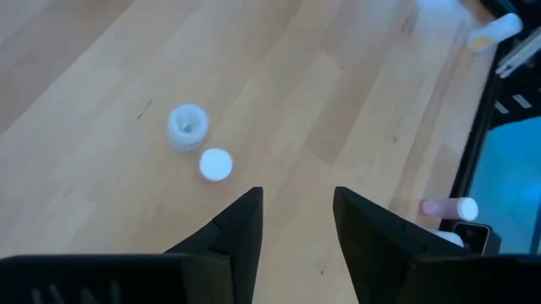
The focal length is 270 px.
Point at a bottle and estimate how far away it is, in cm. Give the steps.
Position in the image: (504, 28)
Edges: (489, 23), (499, 42)
Apparent size = √((499 − 489)² + (42 − 23)²) = 21 px
Physical size ≈ 3.3 cm
Distance = focal length × physical size / apparent size = 270 × 3.3 / 21 = 42.4 cm
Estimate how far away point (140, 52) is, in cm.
27.5
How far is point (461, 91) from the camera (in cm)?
43.9
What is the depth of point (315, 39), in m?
0.352
